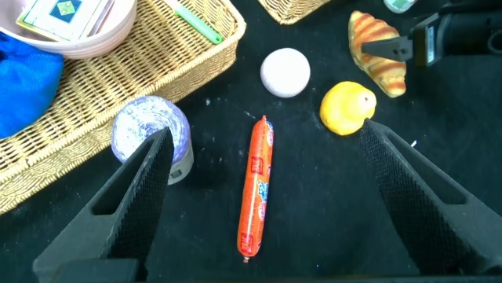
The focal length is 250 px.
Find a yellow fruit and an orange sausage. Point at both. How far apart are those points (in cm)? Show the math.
Yellow fruit: at (349, 101), depth ≈ 31.8 cm
Orange sausage: at (255, 193), depth ≈ 29.6 cm
Offset across the image ≈ 16.3 cm
Depth offset = 31.8 − 29.6 = 2.2 cm
Total distance = √(offset across the image² + depth offset²) = √(16.3² + 2.2²) = 16.4 cm
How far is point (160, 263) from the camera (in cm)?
28.1
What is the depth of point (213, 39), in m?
0.352
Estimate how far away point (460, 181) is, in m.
0.396
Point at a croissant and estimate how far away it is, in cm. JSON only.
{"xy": [369, 28], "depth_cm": 39.0}
